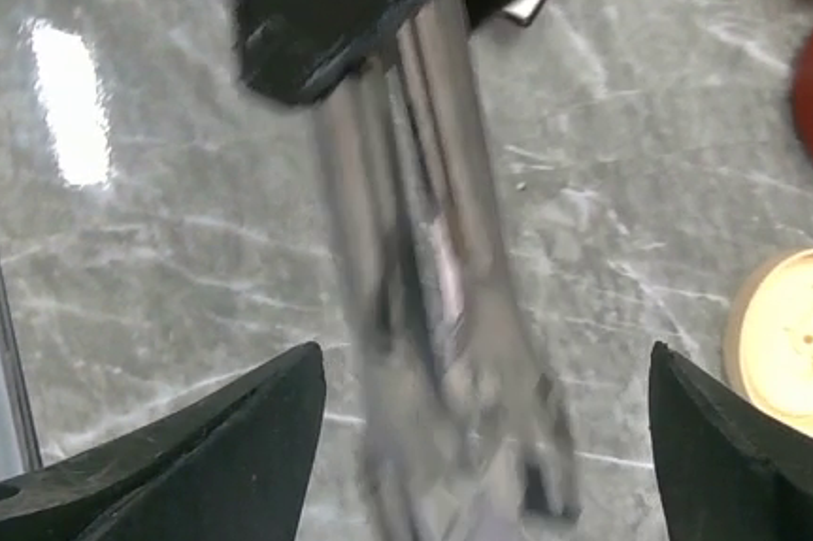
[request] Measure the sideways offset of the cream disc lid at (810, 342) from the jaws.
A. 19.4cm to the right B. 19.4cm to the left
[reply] A
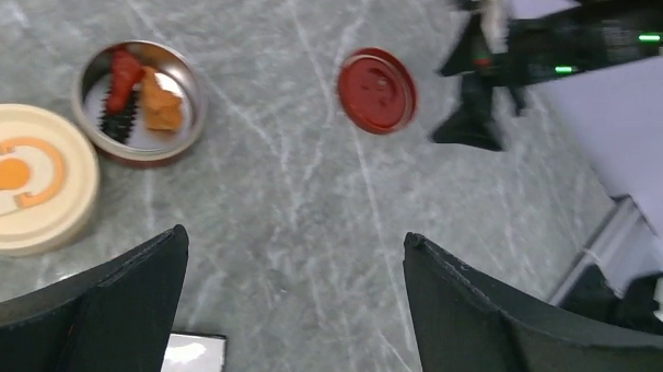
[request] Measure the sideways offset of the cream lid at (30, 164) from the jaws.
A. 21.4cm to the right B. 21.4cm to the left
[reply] B
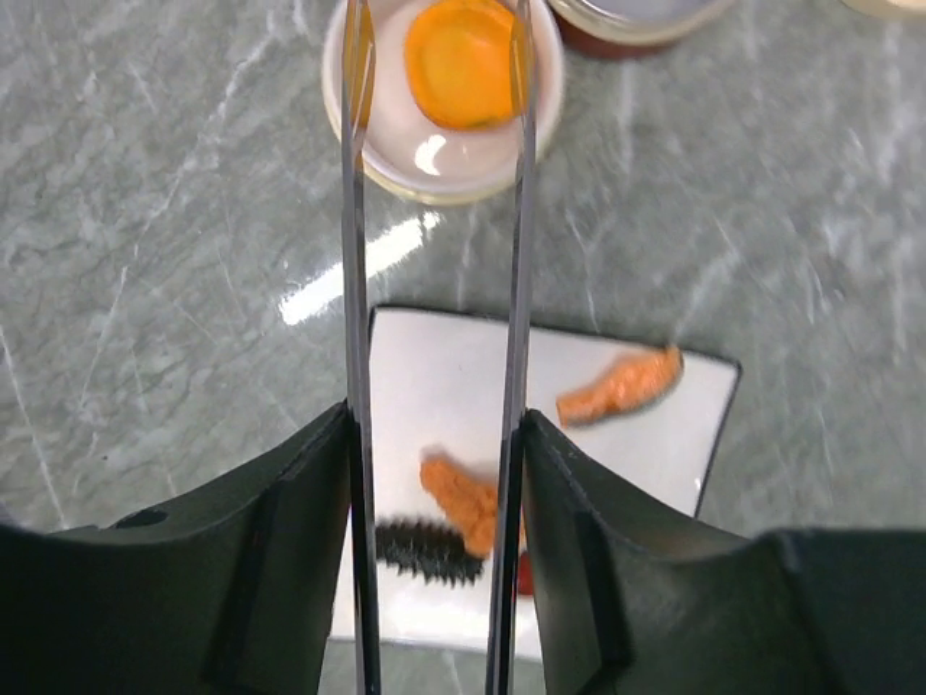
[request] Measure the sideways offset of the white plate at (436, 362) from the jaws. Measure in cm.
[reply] 1.0cm to the left.
